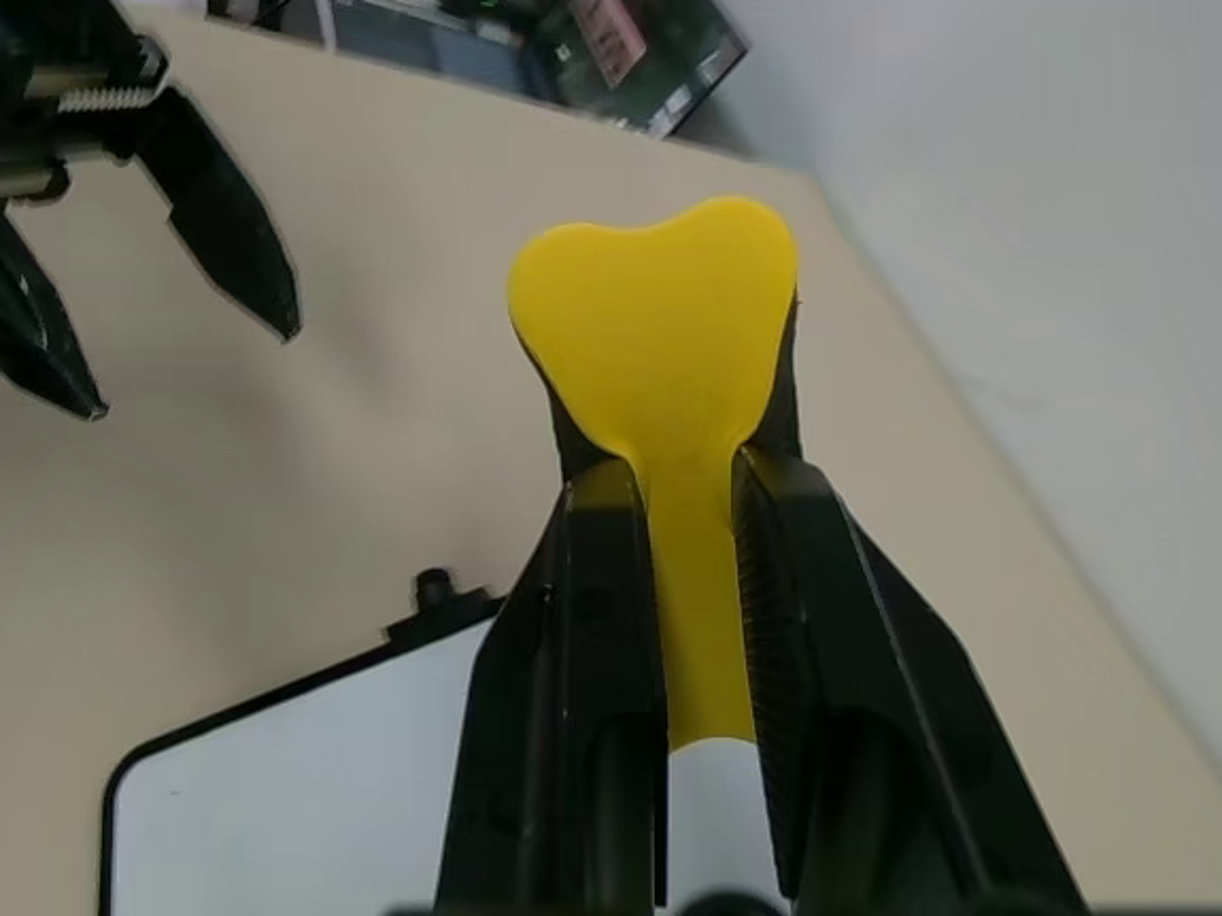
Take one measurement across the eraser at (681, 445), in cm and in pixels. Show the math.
Physical span: about 6.0 cm
Opposite edges: (643, 226), (733, 739)
Span in the image = sqrt((733 - 643)^2 + (739 - 226)^2) = 521 px
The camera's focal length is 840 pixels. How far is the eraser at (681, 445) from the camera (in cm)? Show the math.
Distance = focal length * physical span / span in the image = 840 * 6.0 / 521 = 9.7 cm
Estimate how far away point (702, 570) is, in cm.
9.8
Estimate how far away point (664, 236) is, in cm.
10.0
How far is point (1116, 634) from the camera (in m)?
0.53
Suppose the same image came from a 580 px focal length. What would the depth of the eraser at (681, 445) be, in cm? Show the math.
Distance = focal length * physical span / span in the image = 580 * 6.0 / 521 = 6.7 cm
